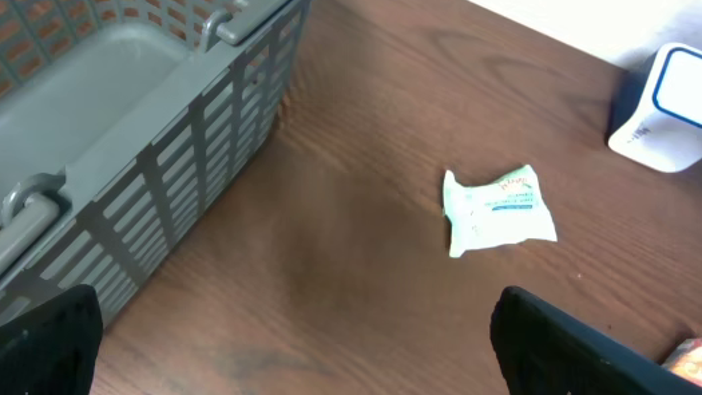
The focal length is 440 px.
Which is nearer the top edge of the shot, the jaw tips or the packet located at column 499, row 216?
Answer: the packet located at column 499, row 216
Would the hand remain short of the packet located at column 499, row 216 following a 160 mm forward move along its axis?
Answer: yes
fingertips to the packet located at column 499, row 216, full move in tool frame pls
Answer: 0.205 m right, then 0.170 m down, then 0.292 m forward
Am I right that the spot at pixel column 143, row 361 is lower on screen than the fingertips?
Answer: yes
